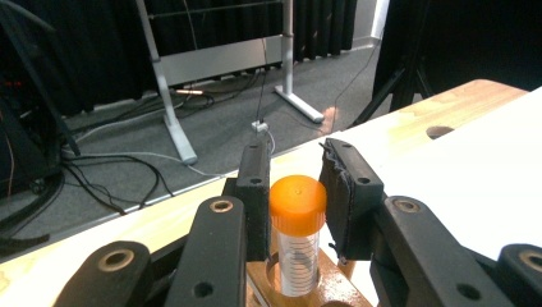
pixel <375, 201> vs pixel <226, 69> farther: Pixel <226, 69>.
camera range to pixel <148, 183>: 4.0 ft.
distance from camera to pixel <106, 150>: 4.7 ft.
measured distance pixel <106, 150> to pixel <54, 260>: 4.4 ft.
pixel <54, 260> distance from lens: 0.8 ft.
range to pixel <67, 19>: 4.8 ft.
